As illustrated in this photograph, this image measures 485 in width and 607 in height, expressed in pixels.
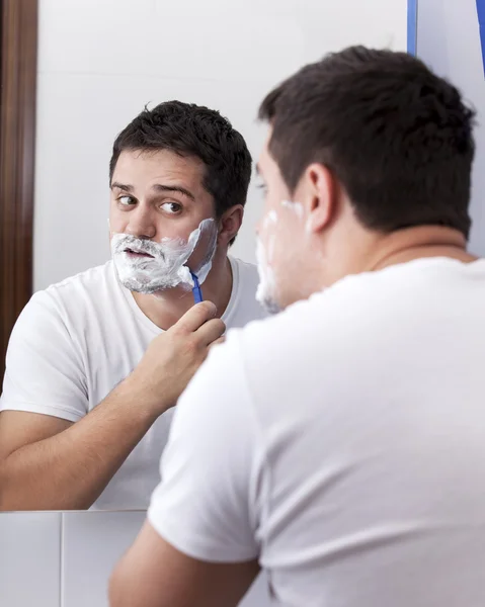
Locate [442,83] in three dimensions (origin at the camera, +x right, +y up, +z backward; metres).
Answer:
(0.16, 0.17, -0.58)

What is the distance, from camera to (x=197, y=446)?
0.46 metres

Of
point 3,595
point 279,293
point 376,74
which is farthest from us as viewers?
point 3,595

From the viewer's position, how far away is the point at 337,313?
470 mm

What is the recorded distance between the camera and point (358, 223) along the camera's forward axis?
0.56 meters

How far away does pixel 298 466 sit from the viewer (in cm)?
46

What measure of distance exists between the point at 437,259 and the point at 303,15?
650 mm

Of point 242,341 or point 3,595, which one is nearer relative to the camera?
point 242,341

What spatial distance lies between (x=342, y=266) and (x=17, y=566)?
0.59 metres

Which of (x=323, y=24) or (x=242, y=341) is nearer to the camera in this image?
(x=242, y=341)

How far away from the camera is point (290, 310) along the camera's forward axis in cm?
49

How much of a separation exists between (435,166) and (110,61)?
56 cm

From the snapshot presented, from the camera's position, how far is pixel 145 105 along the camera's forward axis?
97cm

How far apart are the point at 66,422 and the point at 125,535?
0.16 meters

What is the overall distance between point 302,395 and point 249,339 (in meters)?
0.05

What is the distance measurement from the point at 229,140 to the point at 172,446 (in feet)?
1.96

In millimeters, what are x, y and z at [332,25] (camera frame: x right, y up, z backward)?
(128, 394, -1039)

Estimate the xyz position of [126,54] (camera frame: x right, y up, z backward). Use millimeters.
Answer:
(-154, 331, -971)

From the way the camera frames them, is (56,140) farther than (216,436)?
Yes

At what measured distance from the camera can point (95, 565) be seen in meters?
0.90

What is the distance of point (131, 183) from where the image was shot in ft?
3.10

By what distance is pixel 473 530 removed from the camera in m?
0.46

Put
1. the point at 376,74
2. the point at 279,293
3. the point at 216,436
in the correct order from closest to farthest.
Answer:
1. the point at 216,436
2. the point at 376,74
3. the point at 279,293
